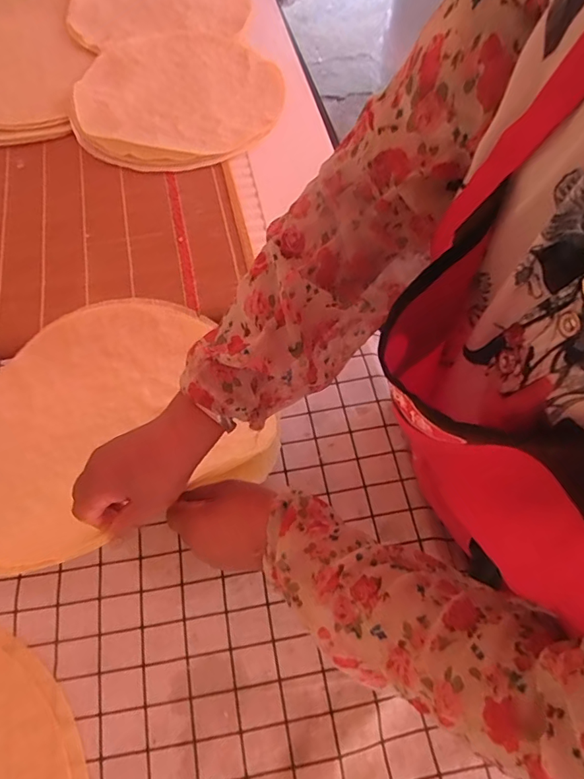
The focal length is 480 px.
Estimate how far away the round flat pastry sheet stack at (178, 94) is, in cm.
82.5
